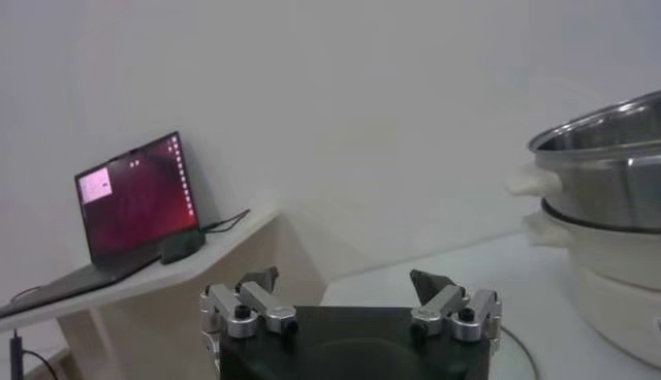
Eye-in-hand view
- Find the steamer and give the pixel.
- column 604, row 166
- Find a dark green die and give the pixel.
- Not found.
